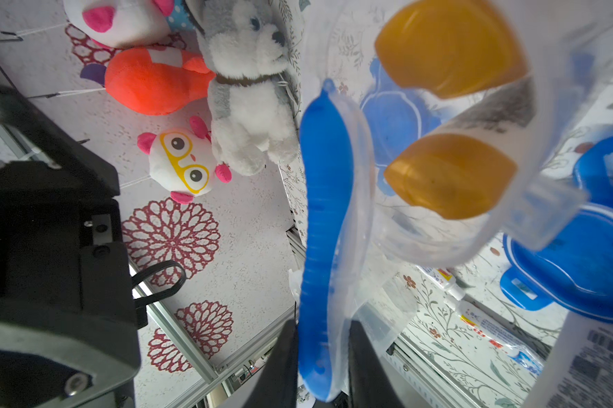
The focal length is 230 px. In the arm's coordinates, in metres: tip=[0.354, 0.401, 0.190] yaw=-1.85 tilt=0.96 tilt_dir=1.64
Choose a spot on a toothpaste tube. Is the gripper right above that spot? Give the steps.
Toothpaste tube: at (442, 278)
Going straight down, the gripper lands at: (513, 177)
Offset right in the image ≈ -0.003 m
Offset up in the image ≈ -0.123 m
Image right, in the arm's axes = (cos(yaw), sin(yaw)) = (cos(-1.85), sin(-1.85)) = (-0.276, -0.961)
Image up, in the arm's axes = (-sin(yaw), cos(yaw)) = (0.961, -0.276)
Move = offset right × image right + offset up × image up = -0.003 × (-0.276, -0.961) + (-0.123) × (0.961, -0.276) = (-0.117, 0.037) m
New position = tip + move = (0.354, 0.401) + (-0.117, 0.037) = (0.237, 0.438) m
Length of the move = √((-0.117)² + 0.037²) = 0.123 m
Lined up (within 0.02 m)? 0.123 ≥ 0.02, so no
